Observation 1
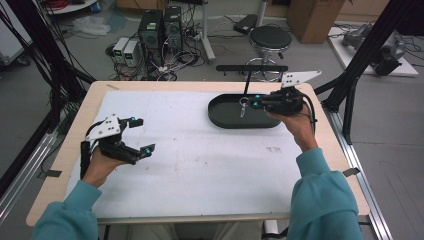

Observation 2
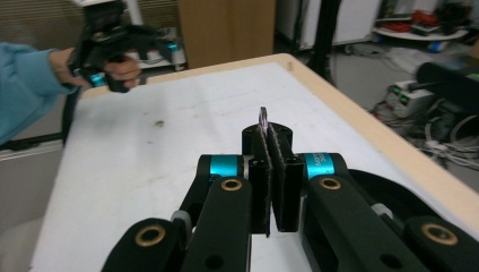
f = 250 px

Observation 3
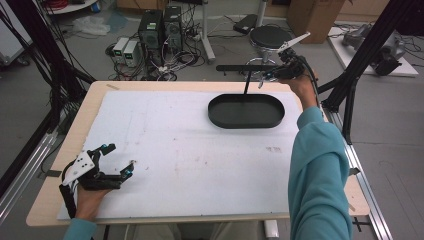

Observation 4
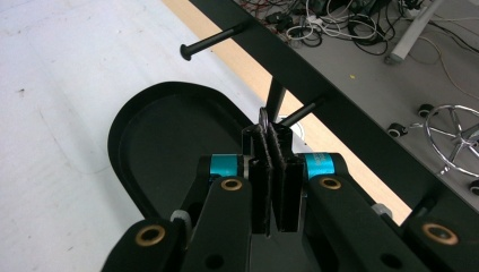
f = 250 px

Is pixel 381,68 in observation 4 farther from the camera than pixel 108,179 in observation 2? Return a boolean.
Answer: True
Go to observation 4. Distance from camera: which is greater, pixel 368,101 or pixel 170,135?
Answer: pixel 368,101
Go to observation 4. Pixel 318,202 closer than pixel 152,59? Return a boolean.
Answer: True
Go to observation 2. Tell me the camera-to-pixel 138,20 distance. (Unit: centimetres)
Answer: 214.9
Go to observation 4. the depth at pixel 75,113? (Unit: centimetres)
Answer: 31.7
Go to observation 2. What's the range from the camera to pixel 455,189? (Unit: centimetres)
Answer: 36.3
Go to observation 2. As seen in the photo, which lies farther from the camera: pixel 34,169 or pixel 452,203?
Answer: pixel 34,169
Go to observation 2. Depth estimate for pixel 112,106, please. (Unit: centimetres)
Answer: 54.5
